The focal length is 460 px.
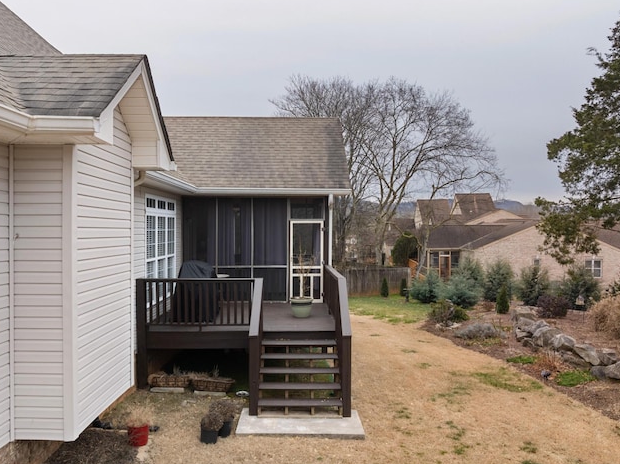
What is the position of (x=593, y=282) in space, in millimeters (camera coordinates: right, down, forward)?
(9313, 1658, 15007)

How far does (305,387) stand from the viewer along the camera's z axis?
6.44 metres

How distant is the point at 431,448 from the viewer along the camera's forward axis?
5.35 m

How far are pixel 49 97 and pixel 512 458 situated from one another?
236 inches

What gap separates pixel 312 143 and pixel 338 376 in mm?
7289

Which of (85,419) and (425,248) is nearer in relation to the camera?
(85,419)

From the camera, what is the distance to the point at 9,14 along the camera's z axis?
272 inches

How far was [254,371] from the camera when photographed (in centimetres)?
619

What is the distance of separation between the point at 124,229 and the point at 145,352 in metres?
2.25

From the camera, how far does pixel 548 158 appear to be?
1273 cm

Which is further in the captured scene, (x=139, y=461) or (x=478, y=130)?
(x=478, y=130)

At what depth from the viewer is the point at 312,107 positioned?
27919 millimetres

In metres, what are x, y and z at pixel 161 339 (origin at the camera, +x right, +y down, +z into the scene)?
(-2.29, 1.66, 6.99)

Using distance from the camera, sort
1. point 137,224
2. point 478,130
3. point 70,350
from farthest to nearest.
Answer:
point 478,130, point 137,224, point 70,350

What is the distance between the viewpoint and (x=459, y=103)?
26694 millimetres

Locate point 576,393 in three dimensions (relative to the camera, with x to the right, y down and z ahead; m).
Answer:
(4.30, 2.60, 7.35)

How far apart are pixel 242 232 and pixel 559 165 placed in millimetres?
8895

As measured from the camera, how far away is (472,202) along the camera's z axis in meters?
48.3

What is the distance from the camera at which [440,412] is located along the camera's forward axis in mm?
6526

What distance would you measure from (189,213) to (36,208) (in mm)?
6274

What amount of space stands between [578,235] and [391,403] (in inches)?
308

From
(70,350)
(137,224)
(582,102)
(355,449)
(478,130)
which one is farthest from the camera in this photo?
(478,130)

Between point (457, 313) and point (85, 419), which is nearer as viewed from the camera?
point (85, 419)
